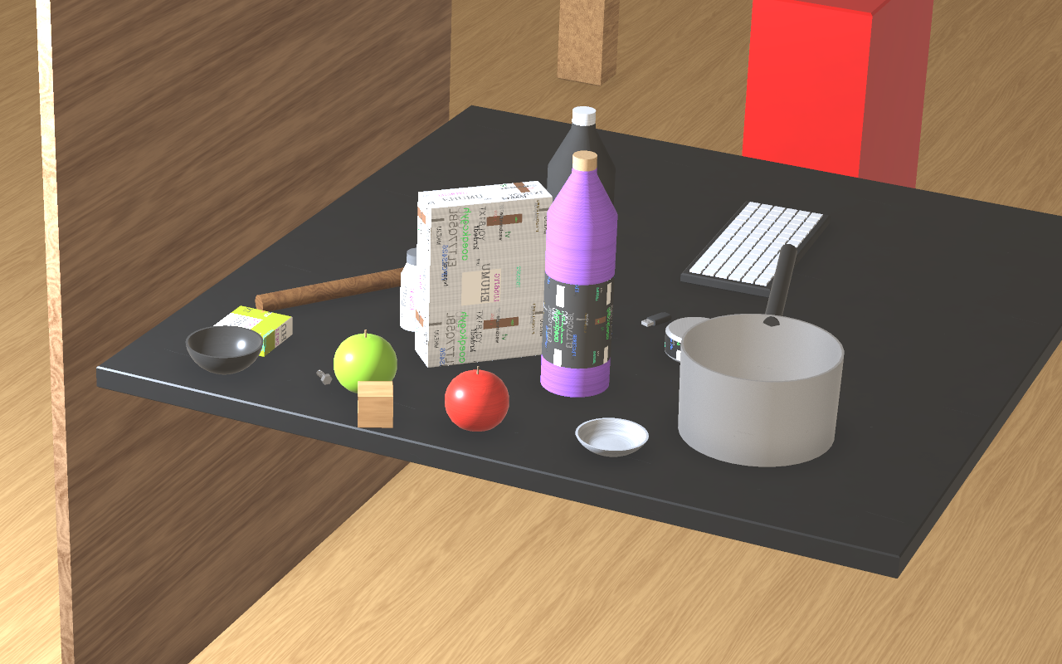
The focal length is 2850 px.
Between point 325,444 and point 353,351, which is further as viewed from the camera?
point 325,444

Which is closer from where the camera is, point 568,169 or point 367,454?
point 568,169

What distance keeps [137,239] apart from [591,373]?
641 millimetres

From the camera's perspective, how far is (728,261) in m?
3.984

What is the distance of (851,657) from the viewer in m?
4.224

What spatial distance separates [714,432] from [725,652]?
85.6 cm

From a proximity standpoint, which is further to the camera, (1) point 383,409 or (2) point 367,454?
(2) point 367,454

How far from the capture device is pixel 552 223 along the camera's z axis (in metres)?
3.528

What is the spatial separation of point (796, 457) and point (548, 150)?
1.082m

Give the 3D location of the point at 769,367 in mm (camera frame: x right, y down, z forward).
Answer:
(302, 45, 3601)

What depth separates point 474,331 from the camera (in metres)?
3.669

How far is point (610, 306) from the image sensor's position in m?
3.579

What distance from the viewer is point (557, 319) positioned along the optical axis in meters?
3.569

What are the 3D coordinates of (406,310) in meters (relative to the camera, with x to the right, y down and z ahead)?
(-0.164, -0.029, 3.760)

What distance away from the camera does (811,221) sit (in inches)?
162.48

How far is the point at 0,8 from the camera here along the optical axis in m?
6.845

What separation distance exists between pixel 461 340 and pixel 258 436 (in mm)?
639
